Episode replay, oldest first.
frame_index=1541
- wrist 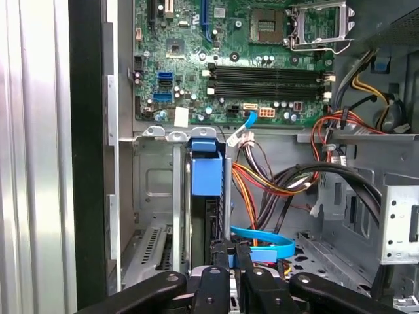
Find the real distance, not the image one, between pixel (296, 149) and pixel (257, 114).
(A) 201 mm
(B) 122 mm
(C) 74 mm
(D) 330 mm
C
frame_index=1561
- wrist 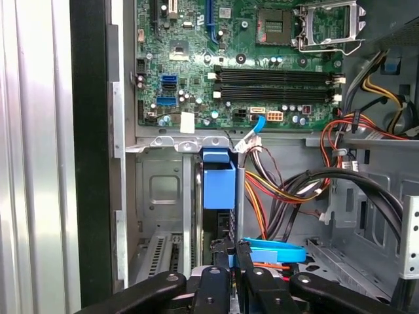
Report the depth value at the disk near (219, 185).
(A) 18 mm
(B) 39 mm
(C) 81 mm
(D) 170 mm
D
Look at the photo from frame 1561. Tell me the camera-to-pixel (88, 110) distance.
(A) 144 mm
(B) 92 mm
A
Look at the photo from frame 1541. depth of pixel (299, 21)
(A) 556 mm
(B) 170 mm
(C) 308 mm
C
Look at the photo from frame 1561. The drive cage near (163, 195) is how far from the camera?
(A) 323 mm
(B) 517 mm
A
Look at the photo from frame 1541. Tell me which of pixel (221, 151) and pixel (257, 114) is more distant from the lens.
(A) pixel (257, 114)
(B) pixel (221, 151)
A
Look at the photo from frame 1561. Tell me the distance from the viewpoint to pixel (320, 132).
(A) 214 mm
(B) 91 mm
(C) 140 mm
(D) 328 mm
D
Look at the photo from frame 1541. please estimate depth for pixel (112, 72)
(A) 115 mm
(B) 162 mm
B
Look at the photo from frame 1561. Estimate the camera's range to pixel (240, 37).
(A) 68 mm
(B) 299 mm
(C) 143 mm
B
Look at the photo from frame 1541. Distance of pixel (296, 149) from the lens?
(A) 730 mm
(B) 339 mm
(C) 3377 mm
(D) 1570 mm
B
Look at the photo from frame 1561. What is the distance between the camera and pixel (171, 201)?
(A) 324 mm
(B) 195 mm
A
